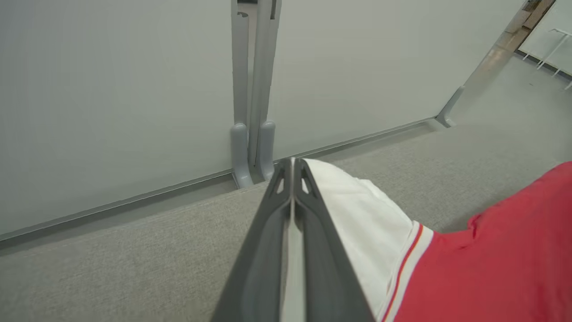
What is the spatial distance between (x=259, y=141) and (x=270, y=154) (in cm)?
6.0

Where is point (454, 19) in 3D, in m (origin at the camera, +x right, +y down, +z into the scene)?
(0.477, -0.381, 0.596)

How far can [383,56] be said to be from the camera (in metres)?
0.568

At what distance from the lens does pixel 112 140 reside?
40.5cm

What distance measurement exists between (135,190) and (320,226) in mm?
579

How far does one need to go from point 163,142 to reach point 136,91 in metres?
0.127

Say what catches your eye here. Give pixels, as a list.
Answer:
- white sleeve (358,210)

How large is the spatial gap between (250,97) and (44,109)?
0.342 meters

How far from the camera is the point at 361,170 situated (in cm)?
31.1

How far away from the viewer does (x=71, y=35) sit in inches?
10.85

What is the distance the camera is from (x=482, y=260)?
0.692 feet

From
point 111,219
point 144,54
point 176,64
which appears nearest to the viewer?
point 144,54

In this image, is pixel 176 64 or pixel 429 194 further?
pixel 176 64

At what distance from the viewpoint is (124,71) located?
0.336 meters

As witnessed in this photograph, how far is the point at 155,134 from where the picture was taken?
44.1cm

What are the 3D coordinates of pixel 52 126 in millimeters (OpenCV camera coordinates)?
(-382, -45, 339)

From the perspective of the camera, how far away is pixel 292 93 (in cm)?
51.4

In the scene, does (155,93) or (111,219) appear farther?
(111,219)
